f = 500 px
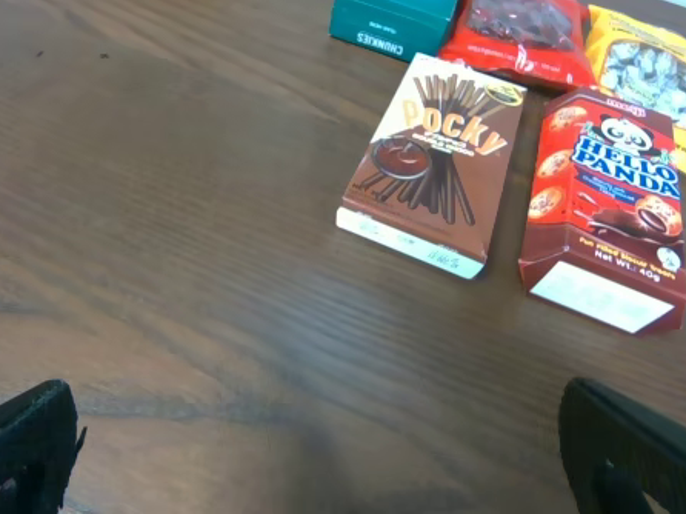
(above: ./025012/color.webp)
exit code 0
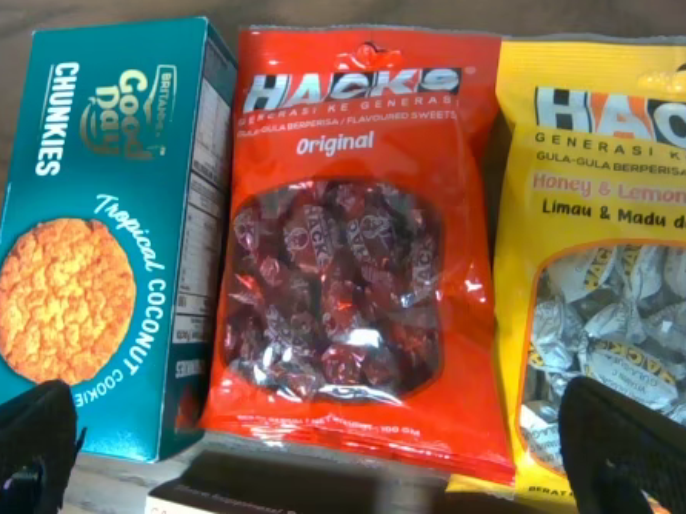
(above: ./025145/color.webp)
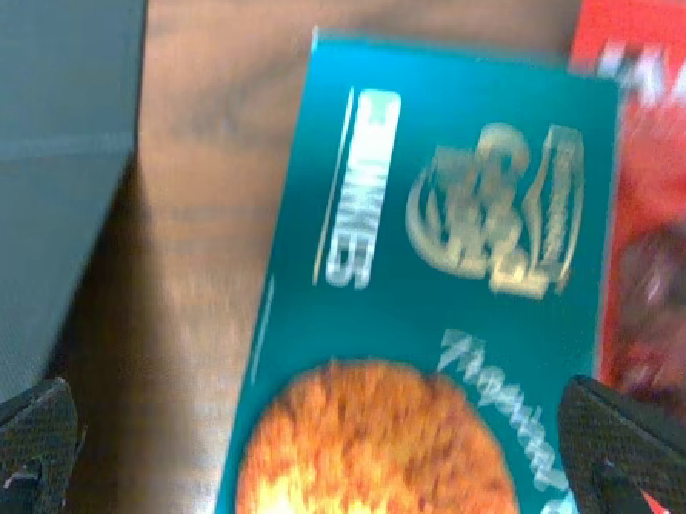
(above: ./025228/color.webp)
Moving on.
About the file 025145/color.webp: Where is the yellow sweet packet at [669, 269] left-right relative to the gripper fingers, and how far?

10.7 cm to the right

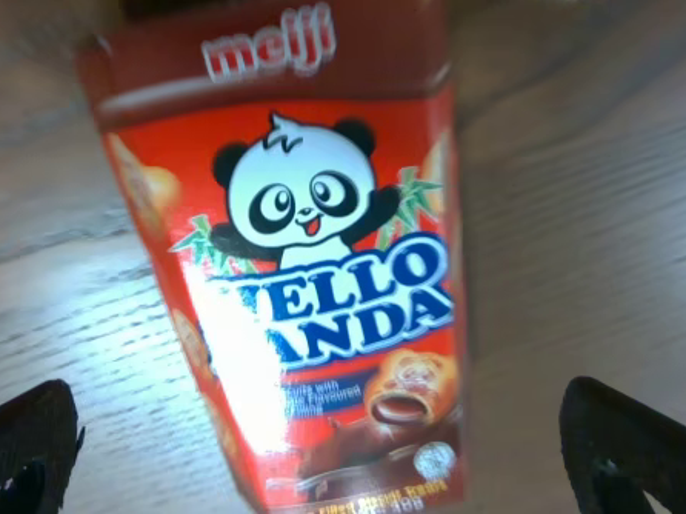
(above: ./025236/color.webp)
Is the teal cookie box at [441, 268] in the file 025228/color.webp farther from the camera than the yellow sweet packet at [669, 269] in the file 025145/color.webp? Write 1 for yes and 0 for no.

0

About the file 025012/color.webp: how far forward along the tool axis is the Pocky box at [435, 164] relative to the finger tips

18.5 cm

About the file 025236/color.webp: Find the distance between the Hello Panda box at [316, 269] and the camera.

10.8 cm

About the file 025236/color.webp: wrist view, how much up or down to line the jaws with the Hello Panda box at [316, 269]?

1.9 cm up

